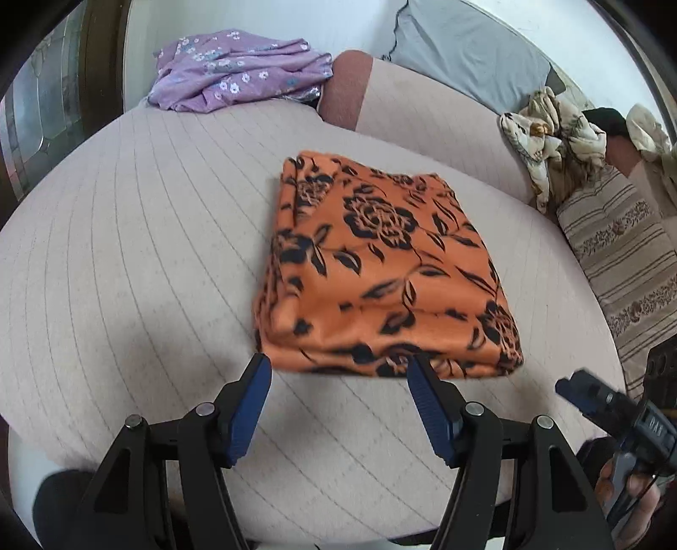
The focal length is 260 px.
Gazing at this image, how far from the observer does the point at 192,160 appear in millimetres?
296

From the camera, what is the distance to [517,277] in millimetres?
344

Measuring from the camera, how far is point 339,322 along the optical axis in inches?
6.29

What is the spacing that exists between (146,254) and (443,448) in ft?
0.856

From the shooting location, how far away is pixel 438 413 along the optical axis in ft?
0.249

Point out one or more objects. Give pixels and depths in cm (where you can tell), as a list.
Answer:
- purple flowered garment (237,68)
- crumpled cream cloth (550,127)
- pale quilted cushion (136,262): 18.5 cm
- striped cushion (626,250)

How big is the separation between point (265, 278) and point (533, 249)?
537 mm

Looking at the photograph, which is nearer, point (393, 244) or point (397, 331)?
point (397, 331)

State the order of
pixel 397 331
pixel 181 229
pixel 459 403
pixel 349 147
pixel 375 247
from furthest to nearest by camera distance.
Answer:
pixel 349 147
pixel 181 229
pixel 375 247
pixel 397 331
pixel 459 403

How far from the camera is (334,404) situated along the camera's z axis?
17.1cm

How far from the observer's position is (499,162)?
56.7cm

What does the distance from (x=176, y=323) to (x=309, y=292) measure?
109 millimetres

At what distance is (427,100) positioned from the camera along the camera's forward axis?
0.496 metres

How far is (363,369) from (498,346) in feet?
0.378

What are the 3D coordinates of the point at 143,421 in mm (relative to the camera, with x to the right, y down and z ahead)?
(-64, 43, 59)

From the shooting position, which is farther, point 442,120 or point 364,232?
point 442,120

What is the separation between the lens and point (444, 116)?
1.688ft

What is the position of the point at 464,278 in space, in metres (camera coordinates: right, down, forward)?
(0.110, -0.010, 0.205)
